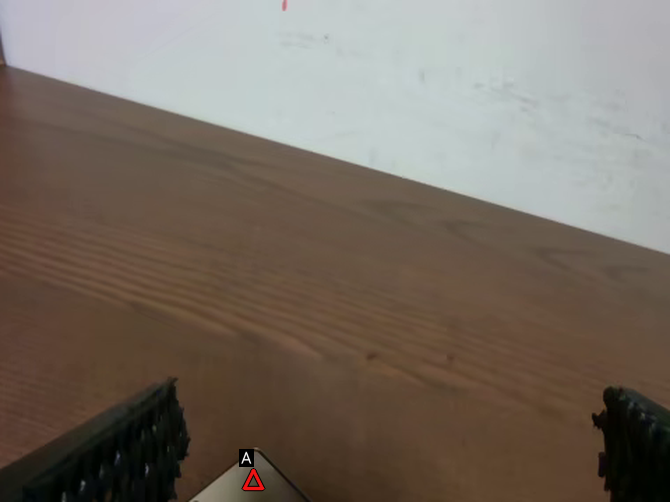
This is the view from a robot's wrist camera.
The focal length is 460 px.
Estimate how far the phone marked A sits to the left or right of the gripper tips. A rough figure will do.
0.08 meters left.
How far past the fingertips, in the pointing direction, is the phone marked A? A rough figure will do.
0.09 meters.
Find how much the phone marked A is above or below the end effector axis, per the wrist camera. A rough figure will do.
0.14 meters down.
